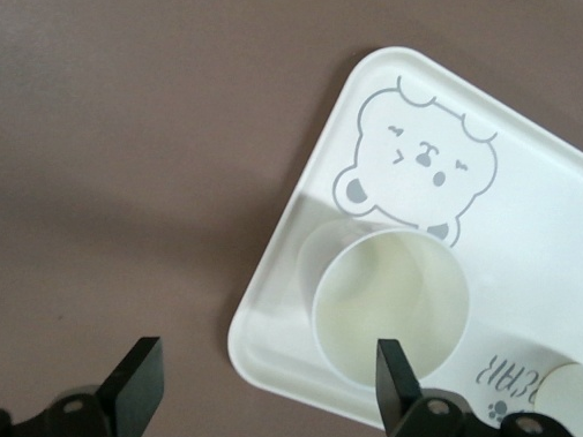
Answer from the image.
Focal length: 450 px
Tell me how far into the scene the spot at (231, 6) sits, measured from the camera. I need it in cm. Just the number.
24.7

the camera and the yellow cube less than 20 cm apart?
Not in the image

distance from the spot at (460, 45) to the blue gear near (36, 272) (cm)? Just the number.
No blue gear visible

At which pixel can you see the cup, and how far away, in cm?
(389, 308), 26.1 cm

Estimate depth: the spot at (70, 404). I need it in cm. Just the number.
11.4

